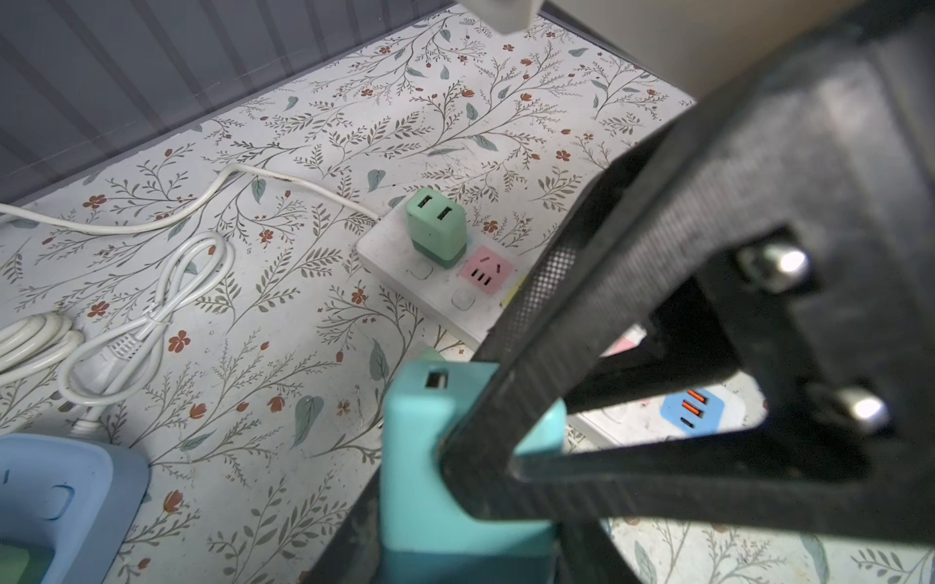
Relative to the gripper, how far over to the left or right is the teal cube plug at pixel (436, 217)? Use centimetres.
Left by 1.9 cm.
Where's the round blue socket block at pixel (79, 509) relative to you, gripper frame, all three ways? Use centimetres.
Left by 21.9 cm / down by 9.9 cm / forward by 5.6 cm.
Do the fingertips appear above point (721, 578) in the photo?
Yes.
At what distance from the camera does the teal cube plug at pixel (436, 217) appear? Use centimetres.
22.8 cm.
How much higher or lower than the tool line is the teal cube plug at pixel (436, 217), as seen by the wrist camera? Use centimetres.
Up by 2.8 cm.
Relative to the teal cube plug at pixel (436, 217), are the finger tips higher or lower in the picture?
Lower.
